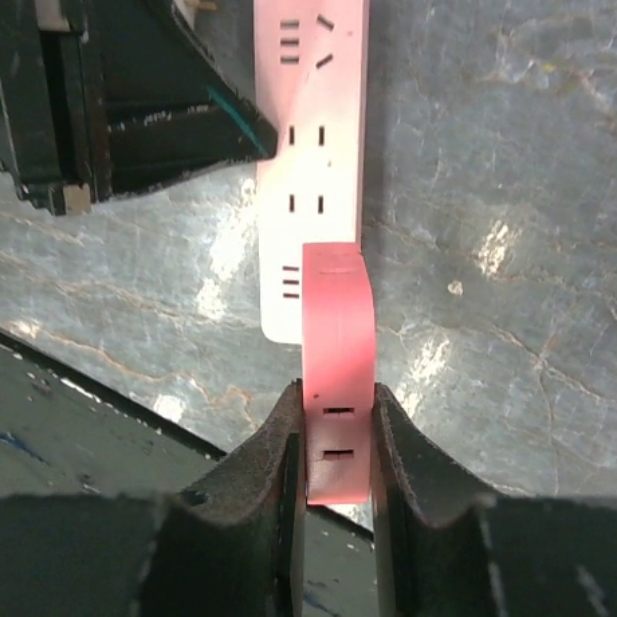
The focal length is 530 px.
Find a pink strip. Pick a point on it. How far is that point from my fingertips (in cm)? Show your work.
Where the fingertips would meet: at (341, 396), depth ≈ 14.9 cm
Pink strip: at (340, 331), depth ≈ 11.7 cm
Ahead = object depth - fingertip depth = 11.7 - 14.9 = -3.2 cm
Right of the fingertips ≈ 0.0 cm
Down from the fingertips ≈ -1.9 cm
Straight-line distance = sqrt(ahead^2 + right^2 + down^2) = sqrt((-3.2)^2 + 0.0^2 + (-1.9)^2) = 3.7 cm
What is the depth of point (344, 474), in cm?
8.4
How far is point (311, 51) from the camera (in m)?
0.20
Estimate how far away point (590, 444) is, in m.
0.27
